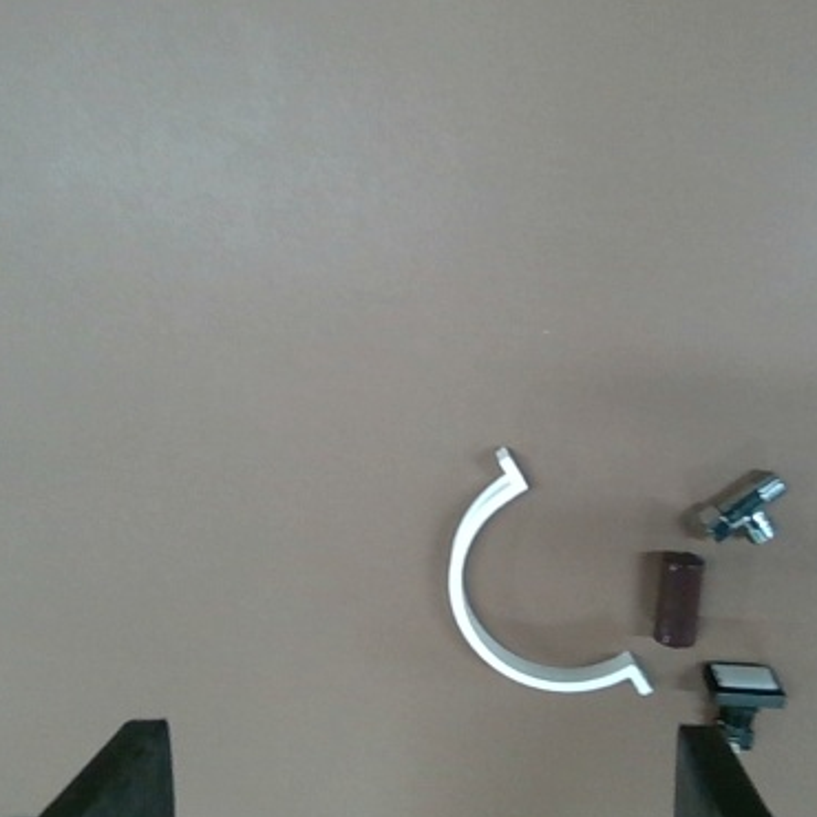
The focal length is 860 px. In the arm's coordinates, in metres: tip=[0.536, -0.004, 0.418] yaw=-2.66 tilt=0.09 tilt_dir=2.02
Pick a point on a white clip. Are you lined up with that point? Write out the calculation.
White clip: pixel (473, 628)
Where the gripper would land: (463, 432)
Error right in the image ≈ 0.004 m
Error up in the image ≈ -0.135 m
Image right, in the arm's axes = (cos(yaw), sin(yaw)) = (cos(-2.66), sin(-2.66)) = (-0.886, -0.463)
Image up, in the arm's axes = (-sin(yaw), cos(yaw)) = (0.463, -0.886)
Move = error right * image right + error up * image up = 0.004 * (-0.886, -0.463) + (-0.135) * (0.463, -0.886) = (-0.066, 0.118) m
Target = tip + move = (0.536, -0.004) + (-0.066, 0.118) = (0.470, 0.114) m
Length of the move = sqrt((-0.066)^2 + 0.118^2) = 0.135 m
Lined up (within 0.02 m)? 0.135 >= 0.02, so no
